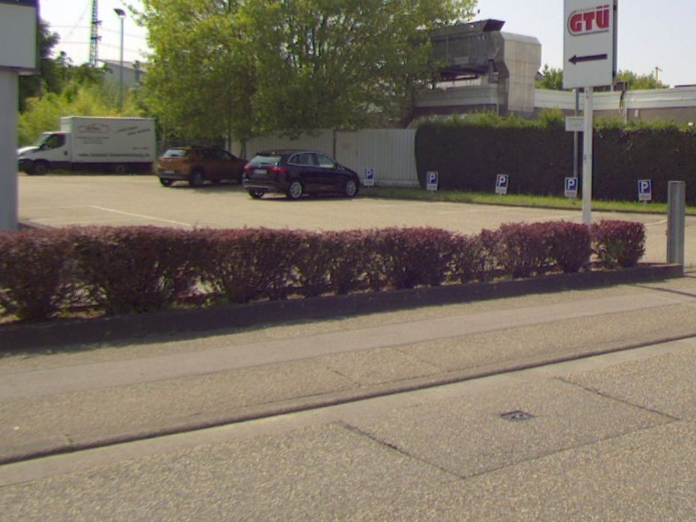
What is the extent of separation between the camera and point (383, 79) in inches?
1341

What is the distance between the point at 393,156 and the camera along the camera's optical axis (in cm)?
3424

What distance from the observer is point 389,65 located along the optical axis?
107 feet

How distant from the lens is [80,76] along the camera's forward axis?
63.4 metres

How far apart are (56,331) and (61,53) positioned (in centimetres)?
6027

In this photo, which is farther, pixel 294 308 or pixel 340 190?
pixel 340 190

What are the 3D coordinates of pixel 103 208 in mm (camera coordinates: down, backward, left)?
(-1416, -24371, 6388)

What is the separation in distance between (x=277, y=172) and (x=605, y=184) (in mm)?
11118

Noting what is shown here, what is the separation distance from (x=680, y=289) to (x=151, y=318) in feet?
19.8

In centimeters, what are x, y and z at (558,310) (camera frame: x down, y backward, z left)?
(50, -850, -214)

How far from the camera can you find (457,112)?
1250 inches

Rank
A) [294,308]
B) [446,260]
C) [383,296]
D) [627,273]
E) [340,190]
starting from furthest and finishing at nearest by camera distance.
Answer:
[340,190], [627,273], [446,260], [383,296], [294,308]

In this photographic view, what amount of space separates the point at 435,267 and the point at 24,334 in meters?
4.08

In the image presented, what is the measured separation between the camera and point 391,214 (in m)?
21.9

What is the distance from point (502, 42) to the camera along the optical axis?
1324 inches

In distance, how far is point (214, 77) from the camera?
33.3 m

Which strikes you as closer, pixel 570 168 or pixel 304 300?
pixel 304 300

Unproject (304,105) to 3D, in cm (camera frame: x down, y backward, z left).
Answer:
(-560, -3232, 159)

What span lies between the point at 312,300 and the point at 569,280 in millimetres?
3392

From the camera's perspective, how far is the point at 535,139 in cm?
2972

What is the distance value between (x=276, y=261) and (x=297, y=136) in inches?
1027

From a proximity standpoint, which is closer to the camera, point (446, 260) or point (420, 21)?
point (446, 260)

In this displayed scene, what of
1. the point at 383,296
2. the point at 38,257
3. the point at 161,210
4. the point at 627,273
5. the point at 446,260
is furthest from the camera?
the point at 161,210
